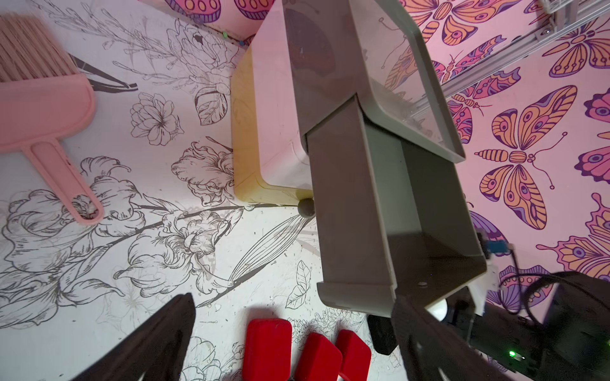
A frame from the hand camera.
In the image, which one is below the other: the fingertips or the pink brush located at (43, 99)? In the image, the fingertips are below the pink brush located at (43, 99).
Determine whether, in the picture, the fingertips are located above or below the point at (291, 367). In the picture, the fingertips are above the point at (291, 367).
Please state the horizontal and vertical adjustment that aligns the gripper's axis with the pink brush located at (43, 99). Roughly 231 millimetres left and 67 millimetres up.
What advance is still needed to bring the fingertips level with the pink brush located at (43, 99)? Around 147 millimetres to go.
